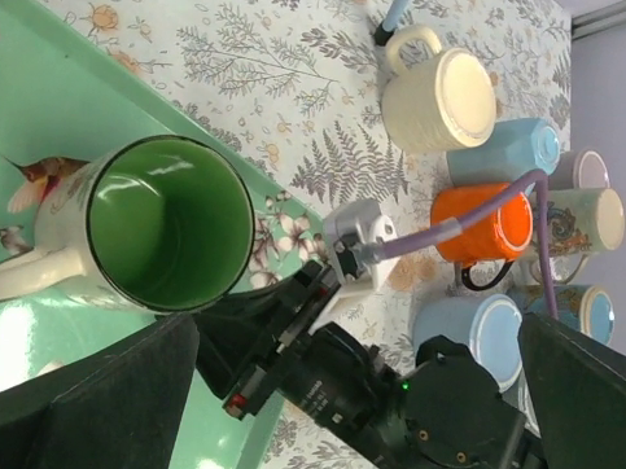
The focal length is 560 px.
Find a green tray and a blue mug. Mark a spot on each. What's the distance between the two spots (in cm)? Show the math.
Green tray: pixel (40, 99), depth ≈ 37.0 cm
Blue mug: pixel (521, 149), depth ≈ 60.4 cm
Gap in the image plane ≈ 38.5 cm
Depth gap = 60.4 − 37.0 = 23.4 cm
Straight-line distance = √(gap in the image plane² + depth gap²) = √(38.5² + 23.4²) = 45.1 cm
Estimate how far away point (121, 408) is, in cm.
10.2
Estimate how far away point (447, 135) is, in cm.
55.0
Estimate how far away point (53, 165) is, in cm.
37.3
